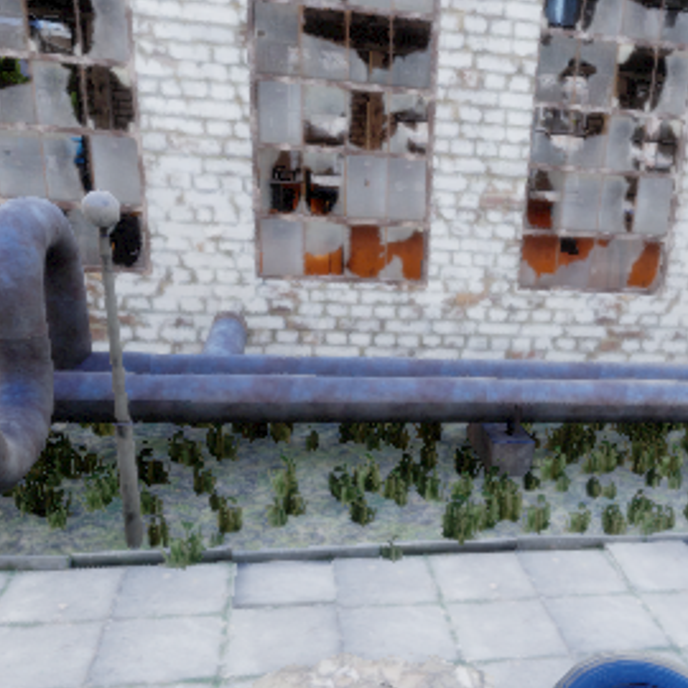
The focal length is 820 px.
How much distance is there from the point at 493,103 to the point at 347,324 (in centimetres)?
435

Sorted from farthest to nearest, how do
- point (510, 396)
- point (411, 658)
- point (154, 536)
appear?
point (510, 396) > point (154, 536) > point (411, 658)

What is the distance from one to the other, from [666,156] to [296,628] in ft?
170

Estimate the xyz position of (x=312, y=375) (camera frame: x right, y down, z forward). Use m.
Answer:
(-0.34, 0.49, 10.61)

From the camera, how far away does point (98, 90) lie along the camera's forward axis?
100.0ft

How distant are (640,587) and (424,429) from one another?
4.73m

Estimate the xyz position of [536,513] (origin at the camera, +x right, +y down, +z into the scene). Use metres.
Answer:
(2.23, 1.98, 9.03)

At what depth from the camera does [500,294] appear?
1469cm

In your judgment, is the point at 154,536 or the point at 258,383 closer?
the point at 154,536

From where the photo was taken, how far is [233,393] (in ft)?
33.6

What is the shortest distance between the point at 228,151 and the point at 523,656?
9767 mm

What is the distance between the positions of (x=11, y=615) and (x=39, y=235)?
3957 millimetres

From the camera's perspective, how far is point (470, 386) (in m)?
10.5

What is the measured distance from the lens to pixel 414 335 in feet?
48.4

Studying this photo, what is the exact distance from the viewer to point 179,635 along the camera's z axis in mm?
7064

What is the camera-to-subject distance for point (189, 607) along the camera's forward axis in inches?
296

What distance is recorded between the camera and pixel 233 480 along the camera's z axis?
10.5 meters

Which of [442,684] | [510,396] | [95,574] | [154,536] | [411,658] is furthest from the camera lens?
[510,396]

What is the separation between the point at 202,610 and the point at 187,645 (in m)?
0.58

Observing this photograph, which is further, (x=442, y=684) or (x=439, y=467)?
(x=439, y=467)

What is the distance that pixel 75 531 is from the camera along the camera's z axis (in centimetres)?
909

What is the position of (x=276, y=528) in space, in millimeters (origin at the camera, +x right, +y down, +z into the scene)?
(-722, 2115, 9140)

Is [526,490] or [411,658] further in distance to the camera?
[526,490]
